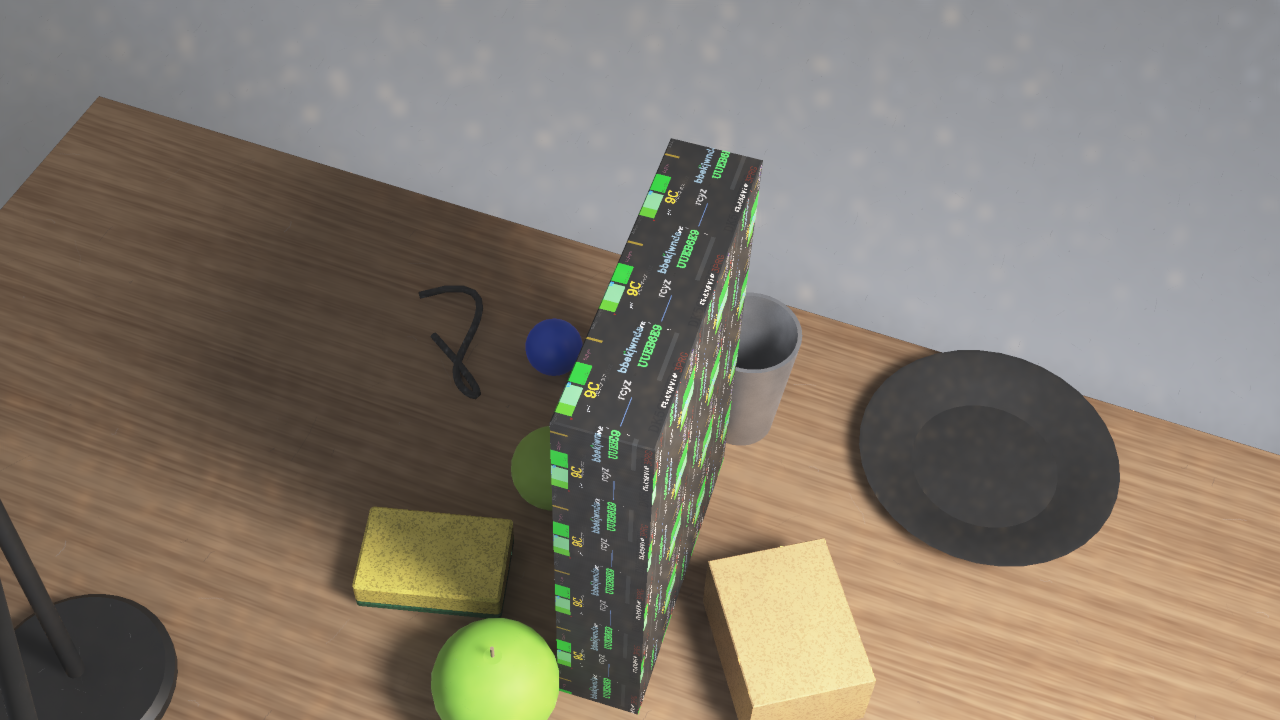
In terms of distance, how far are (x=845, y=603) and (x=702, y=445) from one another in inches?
5.63

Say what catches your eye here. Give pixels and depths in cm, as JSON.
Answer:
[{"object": "box", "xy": [648, 421], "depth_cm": 75.0}]

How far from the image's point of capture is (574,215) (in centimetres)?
206.5

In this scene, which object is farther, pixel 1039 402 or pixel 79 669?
pixel 1039 402

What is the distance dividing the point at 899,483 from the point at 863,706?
0.180m

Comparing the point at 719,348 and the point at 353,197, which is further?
the point at 353,197

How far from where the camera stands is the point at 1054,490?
3.590ft

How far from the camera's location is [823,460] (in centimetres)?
110.9

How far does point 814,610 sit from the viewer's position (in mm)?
972

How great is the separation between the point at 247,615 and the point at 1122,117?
1621 mm

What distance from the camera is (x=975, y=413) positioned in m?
1.134

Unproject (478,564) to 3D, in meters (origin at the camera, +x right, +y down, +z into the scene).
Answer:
(-0.108, 0.137, 1.019)

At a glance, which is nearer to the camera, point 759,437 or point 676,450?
point 676,450

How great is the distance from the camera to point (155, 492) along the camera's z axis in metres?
1.076

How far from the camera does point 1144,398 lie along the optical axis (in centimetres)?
190.6

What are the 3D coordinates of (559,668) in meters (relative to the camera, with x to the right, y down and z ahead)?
(-0.051, 0.196, 0.967)

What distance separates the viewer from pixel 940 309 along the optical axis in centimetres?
198.4

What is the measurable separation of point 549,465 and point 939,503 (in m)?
0.281
